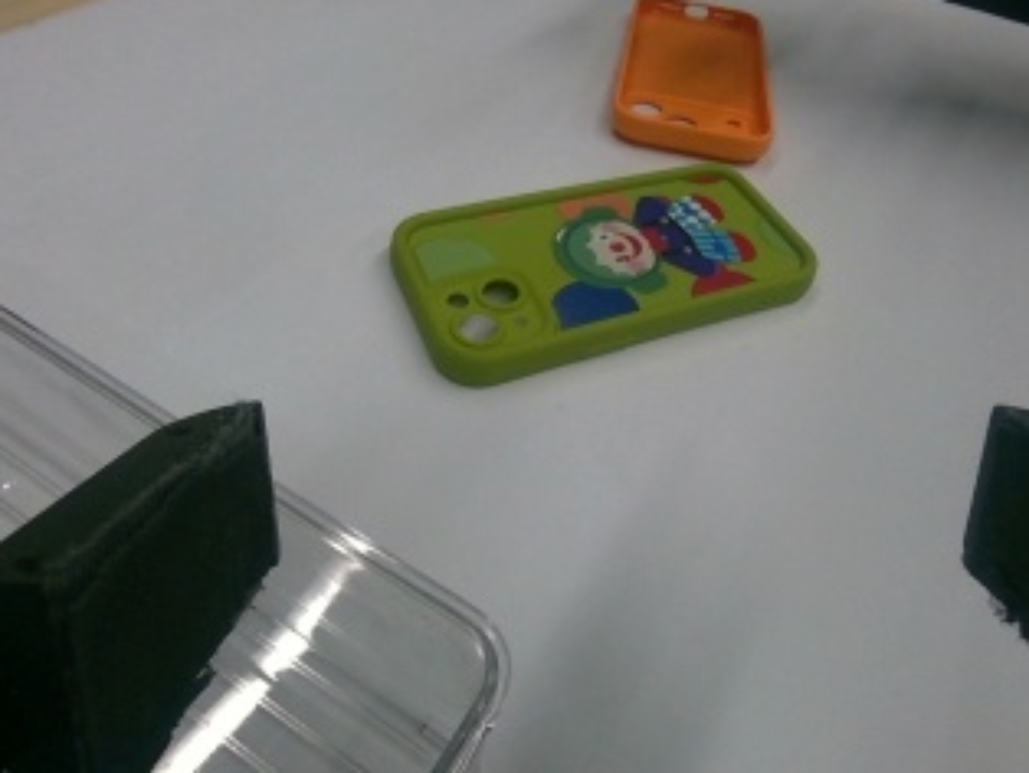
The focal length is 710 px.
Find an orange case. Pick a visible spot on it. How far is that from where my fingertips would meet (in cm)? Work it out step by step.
Where the fingertips would meet: pixel (617, 427), depth ≈ 11.4 cm
Orange case: pixel (693, 109), depth ≈ 34.9 cm
Ahead = object depth − fingertip depth = 34.9 − 11.4 = 23.5 cm
Right of the fingertips ≈ 5.7 cm
Down from the fingertips ≈ -14.1 cm
Total distance = √(ahead² + right² + down²) = √(23.5² + 5.7² + (-14.1)²) = 28.0 cm
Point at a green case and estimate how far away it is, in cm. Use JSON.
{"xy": [548, 276], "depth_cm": 24.8}
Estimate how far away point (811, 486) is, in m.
0.219
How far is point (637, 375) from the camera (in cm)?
23.9
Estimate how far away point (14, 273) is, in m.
0.236
